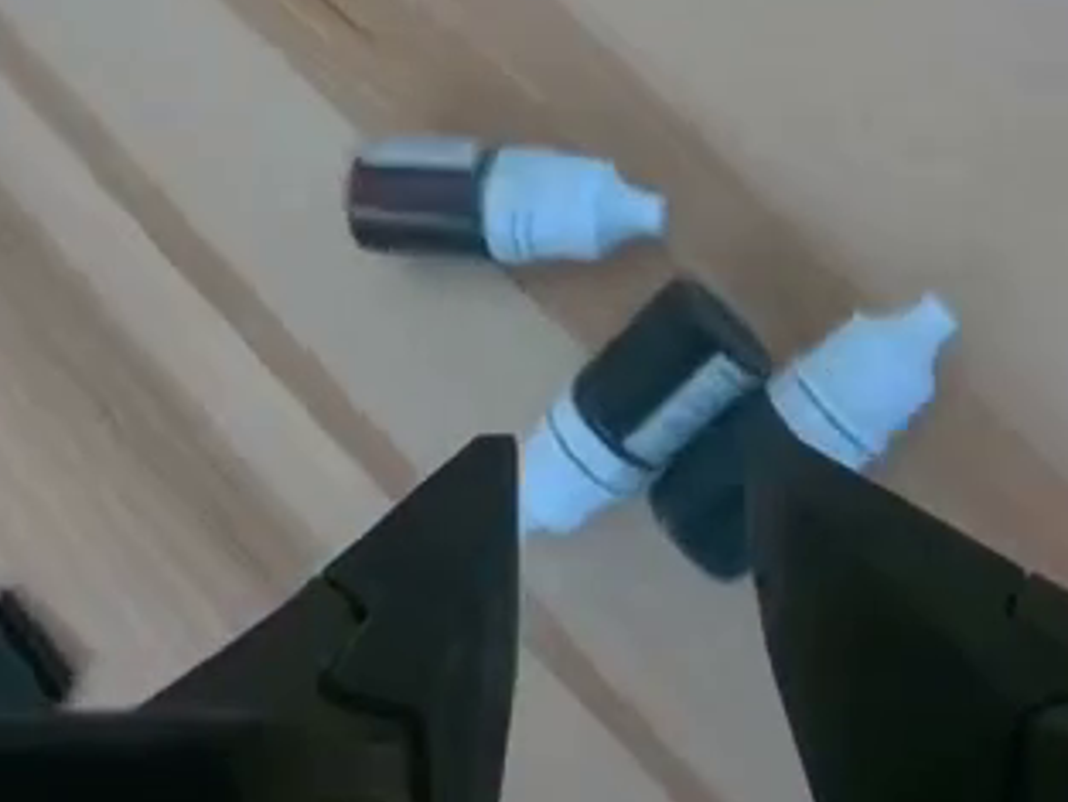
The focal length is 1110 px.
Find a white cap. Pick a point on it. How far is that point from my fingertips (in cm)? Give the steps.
Where the fingertips would meet: at (635, 474), depth ≈ 10.9 cm
White cap: at (854, 387), depth ≈ 14.8 cm
Ahead = object depth − fingertip depth = 14.8 − 10.9 = 3.9 cm
Right of the fingertips ≈ 3.3 cm
Down from the fingertips ≈ -0.5 cm
Distance = √(ahead² + right² + down²) = √(3.9² + 3.3² + (-0.5)²) = 5.1 cm
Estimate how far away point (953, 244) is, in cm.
15.5
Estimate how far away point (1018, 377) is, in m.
0.153
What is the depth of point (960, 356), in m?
0.155
